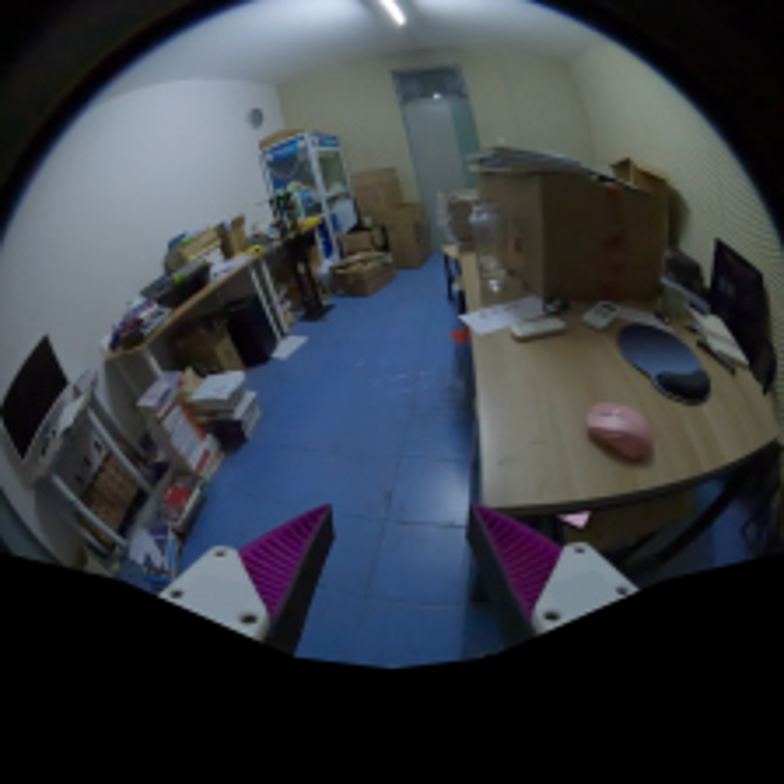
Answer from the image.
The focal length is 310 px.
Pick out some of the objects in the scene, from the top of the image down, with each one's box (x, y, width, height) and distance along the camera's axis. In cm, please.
- cardboard box: [350, 168, 52, 56], 277.5 cm
- cardboard box: [480, 172, 188, 129], 52.0 cm
- clear plastic bottle: [469, 203, 39, 91], 61.7 cm
- cardboard box: [385, 203, 45, 67], 288.7 cm
- cardboard box: [214, 217, 34, 42], 196.8 cm
- cardboard box: [340, 231, 34, 25], 298.4 cm
- cardboard box: [332, 252, 64, 46], 259.4 cm
- white paper sheet: [458, 298, 88, 38], 61.5 cm
- cardboard box: [172, 318, 73, 53], 173.3 cm
- white paper sheet: [273, 336, 35, 24], 226.4 cm
- pink computer mouse: [588, 402, 66, 60], 30.6 cm

